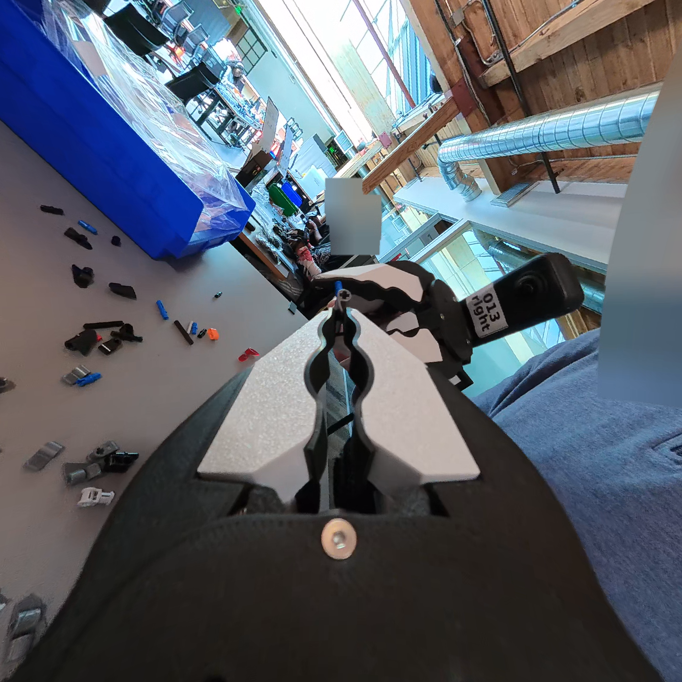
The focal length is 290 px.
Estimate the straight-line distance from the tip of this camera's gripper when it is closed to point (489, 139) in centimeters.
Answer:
356.8

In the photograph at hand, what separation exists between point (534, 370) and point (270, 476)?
0.392 metres

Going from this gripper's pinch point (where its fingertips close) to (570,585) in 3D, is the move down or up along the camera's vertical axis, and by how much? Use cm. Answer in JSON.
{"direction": "down", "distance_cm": 5.6}

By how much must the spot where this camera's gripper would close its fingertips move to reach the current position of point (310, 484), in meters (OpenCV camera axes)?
(-0.030, 0.159, 0.135)

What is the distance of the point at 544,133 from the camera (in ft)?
6.810

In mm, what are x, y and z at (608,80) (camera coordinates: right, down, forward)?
(2212, -2153, 2365)

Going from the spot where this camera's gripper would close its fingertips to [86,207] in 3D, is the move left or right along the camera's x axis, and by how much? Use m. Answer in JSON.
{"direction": "left", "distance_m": 0.280}

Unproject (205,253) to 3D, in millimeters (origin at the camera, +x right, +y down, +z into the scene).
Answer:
(-221, -143, 468)

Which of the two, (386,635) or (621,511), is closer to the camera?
(386,635)

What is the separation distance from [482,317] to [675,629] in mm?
208

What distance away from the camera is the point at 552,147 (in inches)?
82.06

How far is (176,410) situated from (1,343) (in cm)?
11.7

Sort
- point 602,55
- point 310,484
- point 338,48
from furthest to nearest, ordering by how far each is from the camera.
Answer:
point 338,48
point 602,55
point 310,484

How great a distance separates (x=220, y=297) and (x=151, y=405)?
0.219 meters

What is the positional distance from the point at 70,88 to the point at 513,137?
10.213ft

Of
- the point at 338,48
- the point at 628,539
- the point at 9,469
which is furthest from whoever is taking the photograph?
the point at 338,48

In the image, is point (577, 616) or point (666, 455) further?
point (666, 455)

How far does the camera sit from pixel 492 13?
233.6cm

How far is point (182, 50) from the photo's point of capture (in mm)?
4720

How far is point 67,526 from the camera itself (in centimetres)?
15.8

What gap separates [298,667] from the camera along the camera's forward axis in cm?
3.7

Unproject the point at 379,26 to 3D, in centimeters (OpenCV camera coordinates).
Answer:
(60.9, -497.3, 452.4)

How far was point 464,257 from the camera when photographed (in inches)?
166.82

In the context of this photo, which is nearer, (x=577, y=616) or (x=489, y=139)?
(x=577, y=616)

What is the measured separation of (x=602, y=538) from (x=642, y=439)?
8.2 cm

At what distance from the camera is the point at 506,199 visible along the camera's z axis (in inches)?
139.35

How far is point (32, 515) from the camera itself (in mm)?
150
